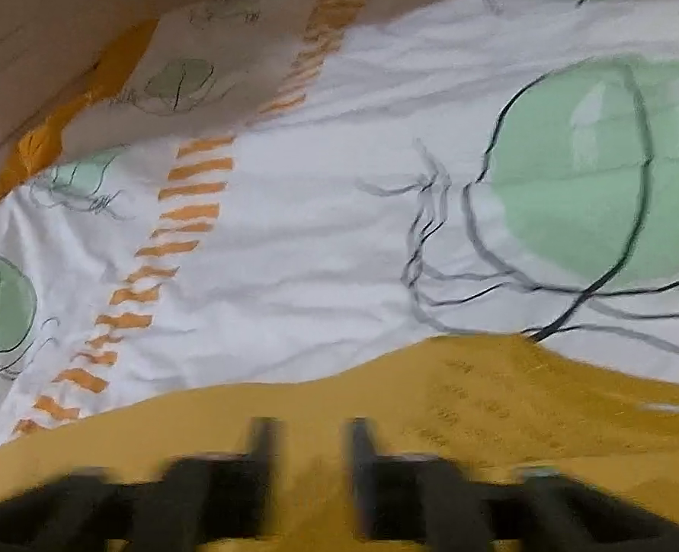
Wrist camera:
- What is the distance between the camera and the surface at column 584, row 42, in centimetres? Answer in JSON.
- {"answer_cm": 46.5}
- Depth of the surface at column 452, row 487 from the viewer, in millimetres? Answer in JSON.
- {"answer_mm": 85}
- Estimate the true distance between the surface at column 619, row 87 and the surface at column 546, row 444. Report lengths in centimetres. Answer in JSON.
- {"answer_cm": 27.8}
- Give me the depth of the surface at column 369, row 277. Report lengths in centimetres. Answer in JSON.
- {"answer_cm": 38.2}
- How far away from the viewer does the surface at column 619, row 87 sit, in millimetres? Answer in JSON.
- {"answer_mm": 364}
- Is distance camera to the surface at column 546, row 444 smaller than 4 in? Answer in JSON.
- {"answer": false}
